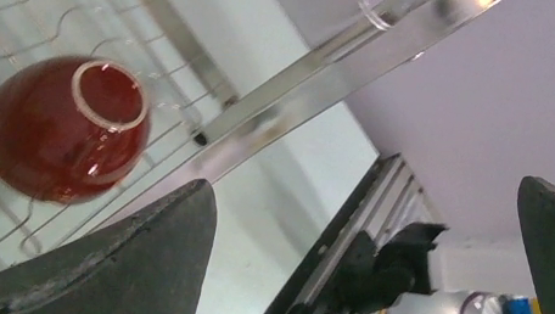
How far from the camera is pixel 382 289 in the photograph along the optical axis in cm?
60.9

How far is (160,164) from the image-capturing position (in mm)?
568

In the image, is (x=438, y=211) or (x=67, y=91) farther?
(x=438, y=211)

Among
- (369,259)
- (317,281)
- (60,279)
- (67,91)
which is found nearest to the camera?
(60,279)

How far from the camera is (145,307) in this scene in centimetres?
11.0

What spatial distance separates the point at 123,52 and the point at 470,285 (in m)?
0.44

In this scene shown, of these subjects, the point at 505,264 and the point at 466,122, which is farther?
the point at 466,122

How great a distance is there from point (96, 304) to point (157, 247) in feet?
0.08

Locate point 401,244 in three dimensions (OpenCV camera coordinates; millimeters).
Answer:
(143, 100, 592)

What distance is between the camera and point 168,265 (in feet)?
0.40

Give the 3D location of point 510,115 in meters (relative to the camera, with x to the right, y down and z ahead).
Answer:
(0.371, -0.066, 0.783)

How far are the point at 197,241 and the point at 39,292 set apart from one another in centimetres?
6.2

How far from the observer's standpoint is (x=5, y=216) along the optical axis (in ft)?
1.50

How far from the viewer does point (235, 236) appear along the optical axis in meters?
0.60

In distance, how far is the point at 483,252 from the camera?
0.53m

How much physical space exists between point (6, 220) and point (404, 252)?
382mm

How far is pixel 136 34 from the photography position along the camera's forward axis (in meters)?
0.57

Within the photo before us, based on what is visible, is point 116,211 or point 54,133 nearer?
point 54,133

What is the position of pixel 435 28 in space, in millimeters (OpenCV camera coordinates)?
(74, -60, 234)

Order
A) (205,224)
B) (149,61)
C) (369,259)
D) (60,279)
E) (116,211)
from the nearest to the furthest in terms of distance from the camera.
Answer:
(60,279)
(205,224)
(116,211)
(149,61)
(369,259)

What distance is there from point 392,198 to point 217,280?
0.38m

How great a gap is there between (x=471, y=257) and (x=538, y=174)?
1.164 ft

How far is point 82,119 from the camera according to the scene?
387mm
